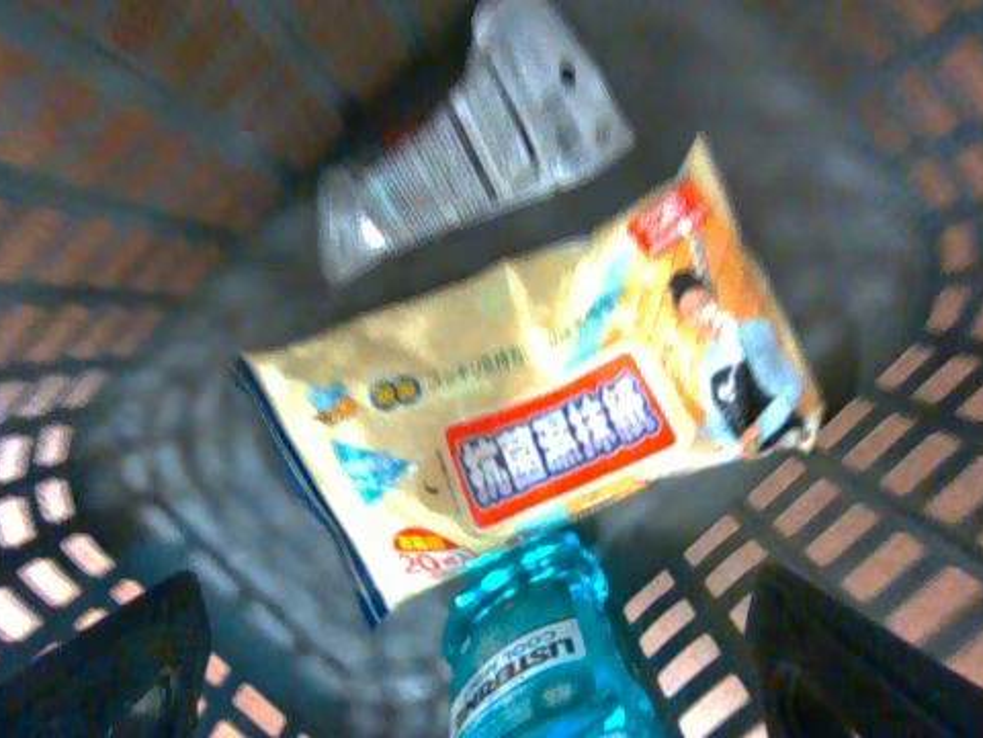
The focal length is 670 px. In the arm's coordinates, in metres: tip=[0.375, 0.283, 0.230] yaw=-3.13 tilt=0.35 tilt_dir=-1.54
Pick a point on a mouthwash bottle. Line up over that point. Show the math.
Mouthwash bottle: at (543, 683)
Spot straight below the gripper: (483, 405)
Offset right in the image ≈ 0.022 m
Offset up in the image ≈ -0.091 m
Image right, in the arm's axes = (cos(yaw), sin(yaw)) = (cos(-3.13), sin(-3.13)) = (-1.000, -0.012)
Image up, in the arm's axes = (-sin(yaw), cos(yaw)) = (0.012, -1.000)
Move = offset right · image right + offset up · image up = 0.022 · (-1.000, -0.012) + (-0.091) · (0.012, -1.000) = (-0.023, 0.091) m
New position = tip + move = (0.375, 0.283) + (-0.023, 0.091) = (0.352, 0.374) m
Distance to move = √((-0.023)² + 0.091²) = 0.094 m
Lined up to begin with (within 0.02 m)? 0.094 ≥ 0.02, so no
